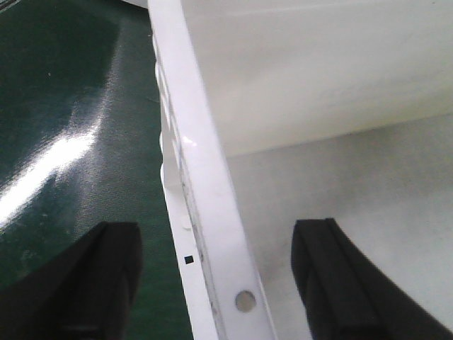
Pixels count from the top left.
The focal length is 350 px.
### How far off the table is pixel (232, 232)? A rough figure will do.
It's 23 cm up.

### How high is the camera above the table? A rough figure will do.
It's 34 cm up.

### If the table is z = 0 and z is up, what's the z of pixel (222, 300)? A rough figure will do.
It's 23 cm up.

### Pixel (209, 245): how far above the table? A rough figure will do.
Its height is 23 cm.

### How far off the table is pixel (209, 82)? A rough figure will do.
It's 16 cm up.

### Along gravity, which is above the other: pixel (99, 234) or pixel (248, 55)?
It's pixel (99, 234).

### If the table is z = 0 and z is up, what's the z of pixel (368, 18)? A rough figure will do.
It's 20 cm up.

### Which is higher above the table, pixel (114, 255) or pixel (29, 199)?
It's pixel (114, 255).

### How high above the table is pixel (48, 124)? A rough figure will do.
It's 0 cm up.

